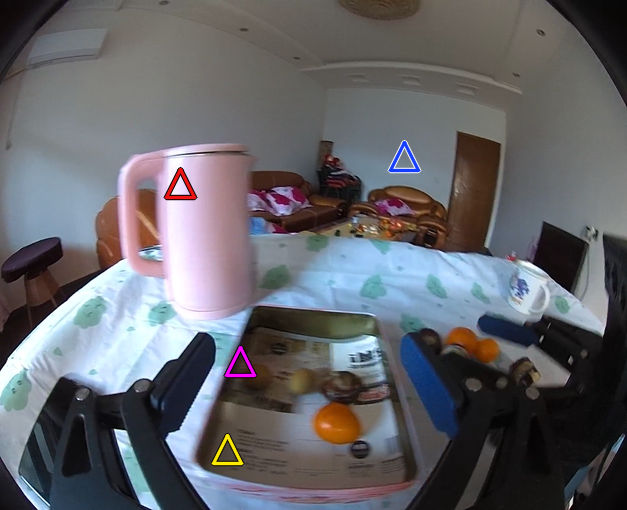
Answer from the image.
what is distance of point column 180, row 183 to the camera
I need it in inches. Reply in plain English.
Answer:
9.5 inches.
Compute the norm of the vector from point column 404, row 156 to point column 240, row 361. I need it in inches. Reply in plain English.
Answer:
approx 176.4 inches
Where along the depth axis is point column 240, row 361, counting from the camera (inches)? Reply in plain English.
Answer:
It's roughly 9.2 inches from the lens.
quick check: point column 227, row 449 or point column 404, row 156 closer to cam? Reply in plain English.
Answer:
Point column 227, row 449 is closer.
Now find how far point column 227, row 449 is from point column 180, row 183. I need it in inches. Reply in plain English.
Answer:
Roughly 10.9 inches in a straight line.
